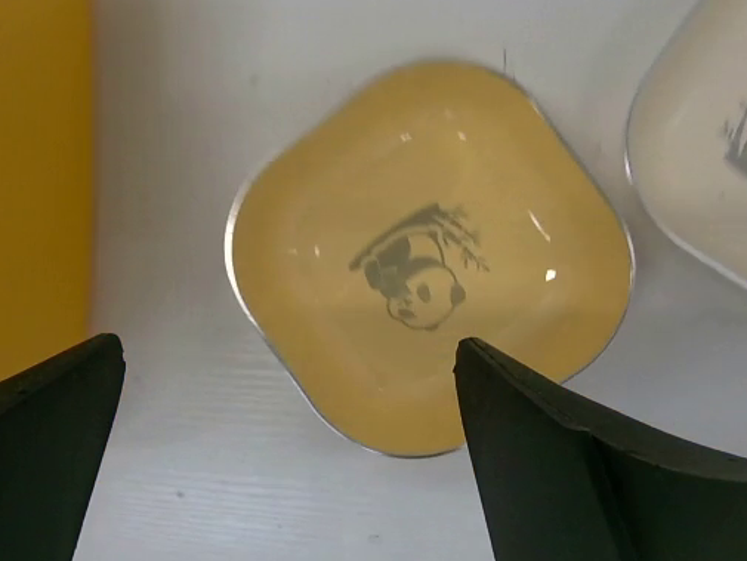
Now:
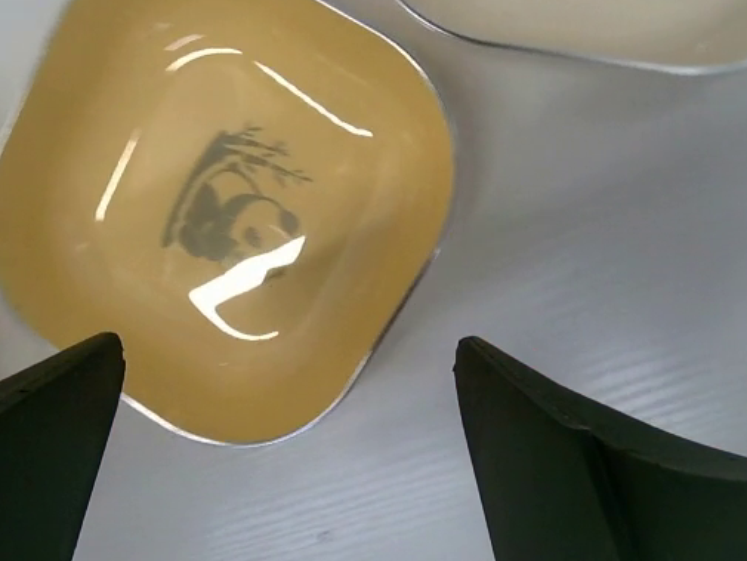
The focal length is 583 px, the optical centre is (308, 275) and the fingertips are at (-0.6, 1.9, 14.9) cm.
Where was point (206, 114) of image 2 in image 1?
[428, 186]
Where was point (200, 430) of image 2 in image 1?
[335, 422]
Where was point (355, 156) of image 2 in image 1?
[533, 270]
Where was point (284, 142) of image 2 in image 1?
[480, 234]
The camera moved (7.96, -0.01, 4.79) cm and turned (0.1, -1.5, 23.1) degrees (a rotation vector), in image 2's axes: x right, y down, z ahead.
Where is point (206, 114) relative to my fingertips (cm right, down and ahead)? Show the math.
Match in image 1: (428, 186)
Lens distortion: small
With the camera's turn undone = (428, 186) rotated by (-0.1, 1.5, -23.1) degrees = (399, 143)
Parallax in x = 399 − 206 = 193 px
Pixels from centre = 399 − 308 = 91 px
Depth = (focal length × move right − pixels from centre × move ahead) ÷ parallax = (583 × 7.96 − 91 × 4.79) ÷ 193 = (4640.68 − 435.89) ÷ 193 = 4204.79 ÷ 193 = 21.8 cm
Right of the camera = (x − centre x) × depth ÷ focal length = (206 − 308) × 21.8 ÷ 583 = -3.8 cm
Down from the camera = (y − centre y) × depth ÷ focal length = (114 − 275) × 21.8 ÷ 583 = -6.0 cm
Offset = (right, down, depth) − fingertips = (-3.8, -6.0, 21.8) − (-0.6, 1.9, 14.9) = (-3.2, -7.9, 6.9) cm
If I closed now, would that point be between the fingertips? no
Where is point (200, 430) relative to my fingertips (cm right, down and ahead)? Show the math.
Match in image 1: (335, 422)
Lens distortion: small
With the camera's turn undone = (335, 422) rotated by (-0.1, 1.5, -23.1) degrees = (406, 398)
Parallax in x = 406 − 200 = 206 px
Pixels from centre = 406 − 308 = 98 px
Depth = (focal length × move right − pixels from centre × move ahead) ÷ parallax = (583 × 7.96 − 98 × 4.79) ÷ 206 = (4640.68 − 469.42) ÷ 206 = 4171.26 ÷ 206 = 20.2 cm
Right of the camera = (x − centre x) × depth ÷ focal length = (200 − 308) × 20.2 ÷ 583 = -3.7 cm
Down from the camera = (y − centre y) × depth ÷ focal length = (430 − 275) × 20.2 ÷ 583 = 5.4 cm
Offset = (right, down, depth) − fingertips = (-3.7, 5.4, 20.2) − (-0.6, 1.9, 14.9) = (-3.1, 3.5, 5.3) cm
If I closed now, would that point be between the fingertips? no
